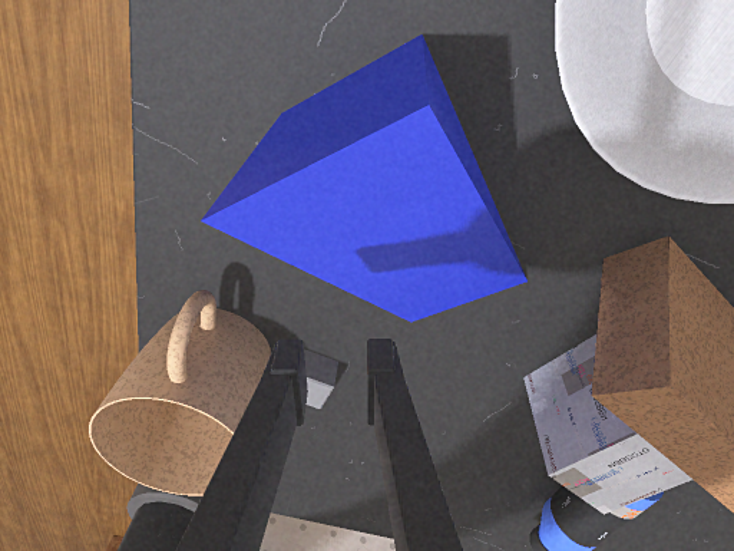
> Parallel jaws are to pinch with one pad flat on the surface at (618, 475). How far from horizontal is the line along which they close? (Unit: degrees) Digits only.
90
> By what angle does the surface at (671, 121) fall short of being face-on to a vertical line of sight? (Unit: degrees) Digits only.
23
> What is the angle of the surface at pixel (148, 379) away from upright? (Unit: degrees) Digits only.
1
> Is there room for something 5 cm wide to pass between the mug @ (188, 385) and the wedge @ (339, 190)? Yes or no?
yes
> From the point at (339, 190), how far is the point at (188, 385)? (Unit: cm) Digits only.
17
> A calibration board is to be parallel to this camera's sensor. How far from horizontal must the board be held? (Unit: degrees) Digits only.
35
